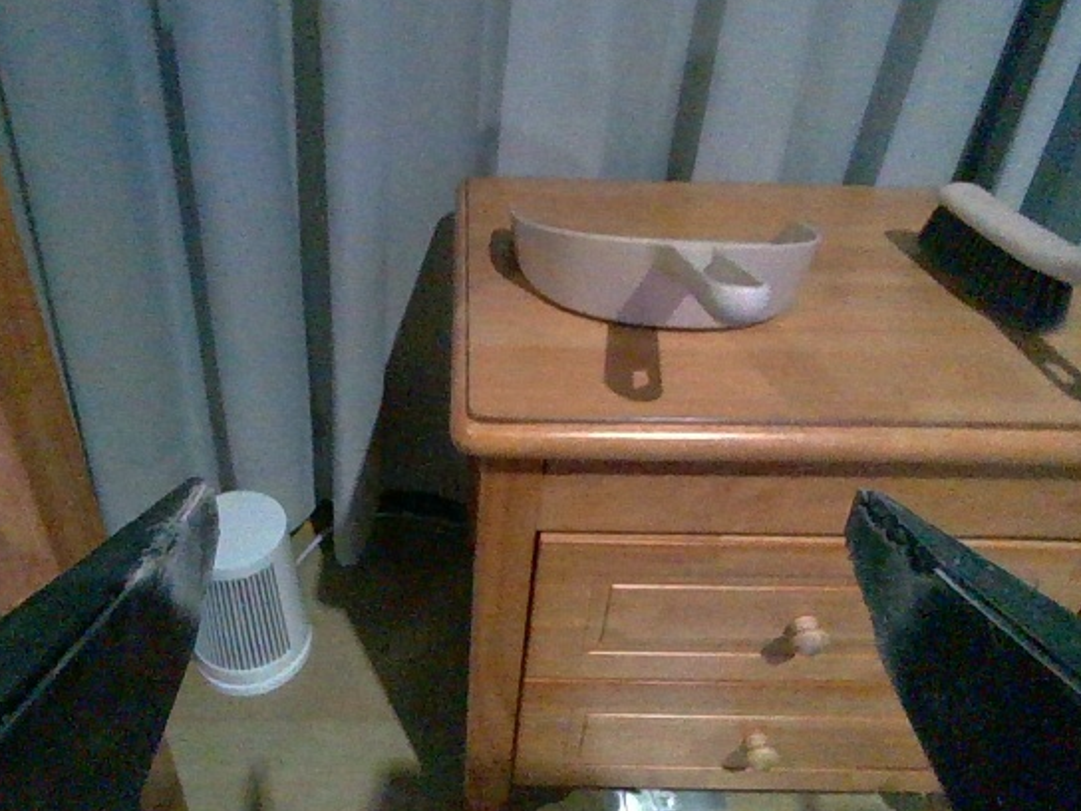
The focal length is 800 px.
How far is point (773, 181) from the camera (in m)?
0.77
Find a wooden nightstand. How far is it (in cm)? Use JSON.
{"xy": [674, 633], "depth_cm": 54.2}
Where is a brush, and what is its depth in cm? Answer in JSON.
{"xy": [1010, 265], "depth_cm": 55.0}
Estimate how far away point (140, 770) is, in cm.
8.3
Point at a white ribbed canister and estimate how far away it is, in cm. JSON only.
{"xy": [255, 625], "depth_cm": 80.4}
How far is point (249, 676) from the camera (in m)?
0.84
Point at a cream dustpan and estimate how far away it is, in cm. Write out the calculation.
Pixel: (640, 281)
Endpoints: (521, 268), (801, 279)
Apparent size = sqrt((801 - 521)^2 + (279 - 268)^2) = 280 px
Actual size: about 19.4 cm
Depth = focal length * actual size / apparent size = 800 * 19.4 / 280 = 55.4 cm
